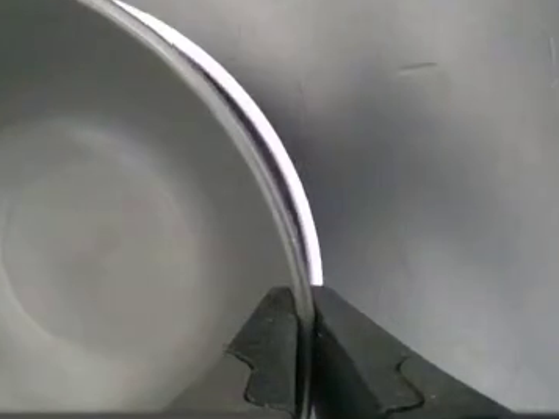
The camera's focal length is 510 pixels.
depth at pixel [288, 139]: 182 mm
pixel [551, 239] to pixel [288, 139] straight line: 98 mm
greater camera distance (pixel [94, 260], pixel [551, 239]): pixel [551, 239]
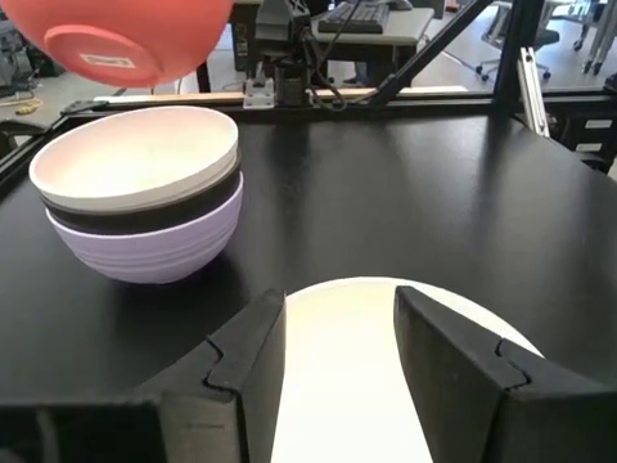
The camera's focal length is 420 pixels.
depth at pixel [379, 111]: 686 mm
pixel [450, 286] to pixel [138, 270] straight line: 247 mm
greater camera distance (pixel [325, 340], pixel [138, 270]): pixel [138, 270]
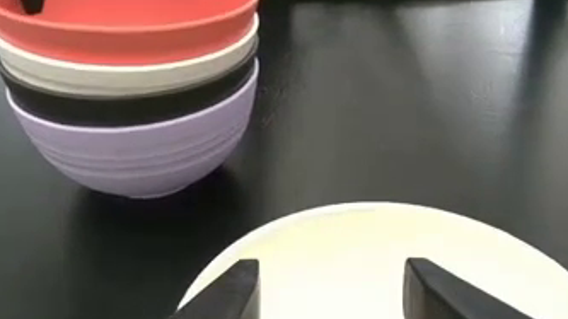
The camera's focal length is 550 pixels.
depth at pixel [210, 270]: 232 mm
pixel [96, 275] to pixel [423, 186] straight line: 214 mm
greater camera distance (pixel [96, 275], pixel [485, 249]): pixel [96, 275]
